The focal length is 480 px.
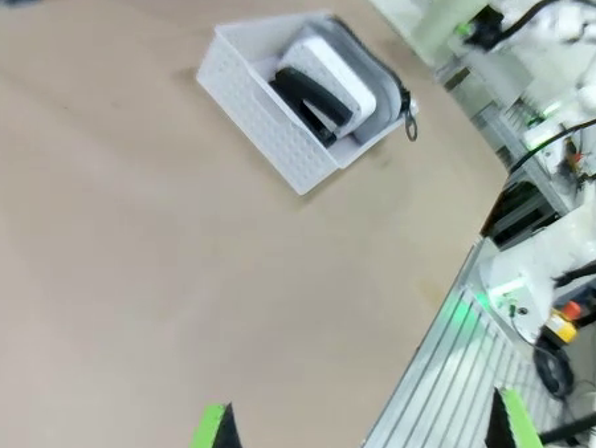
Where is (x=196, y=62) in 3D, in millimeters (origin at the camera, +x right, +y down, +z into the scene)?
(-130, -207, 583)

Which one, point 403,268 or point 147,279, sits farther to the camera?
point 403,268

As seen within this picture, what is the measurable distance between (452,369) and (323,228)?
0.412 m

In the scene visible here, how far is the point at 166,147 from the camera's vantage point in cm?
47.7

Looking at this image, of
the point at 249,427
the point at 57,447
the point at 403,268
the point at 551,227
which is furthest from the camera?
the point at 551,227

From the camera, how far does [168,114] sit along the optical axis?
50.5cm

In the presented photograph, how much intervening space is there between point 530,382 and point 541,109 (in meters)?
2.439

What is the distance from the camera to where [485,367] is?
84.0cm

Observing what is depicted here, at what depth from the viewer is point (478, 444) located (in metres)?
0.714

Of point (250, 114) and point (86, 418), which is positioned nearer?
point (86, 418)

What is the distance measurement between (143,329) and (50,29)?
0.361 meters

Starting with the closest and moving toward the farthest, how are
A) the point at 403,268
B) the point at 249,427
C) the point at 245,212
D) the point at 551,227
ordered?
the point at 249,427 < the point at 245,212 < the point at 403,268 < the point at 551,227

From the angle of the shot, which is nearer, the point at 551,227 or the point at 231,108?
the point at 231,108

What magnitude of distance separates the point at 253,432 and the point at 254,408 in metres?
0.021

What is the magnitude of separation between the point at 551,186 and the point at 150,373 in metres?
2.225

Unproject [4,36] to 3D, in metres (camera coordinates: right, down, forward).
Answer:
(-0.316, -0.210, 0.424)

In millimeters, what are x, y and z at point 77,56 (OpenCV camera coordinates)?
(-243, -189, 472)

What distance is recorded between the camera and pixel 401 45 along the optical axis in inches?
42.85

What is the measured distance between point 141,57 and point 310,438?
456 millimetres

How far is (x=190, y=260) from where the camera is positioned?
0.421 meters

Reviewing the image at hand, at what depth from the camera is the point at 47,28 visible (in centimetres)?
46.6

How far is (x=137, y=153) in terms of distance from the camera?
45.0 centimetres

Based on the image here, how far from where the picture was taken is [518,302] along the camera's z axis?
0.944 meters
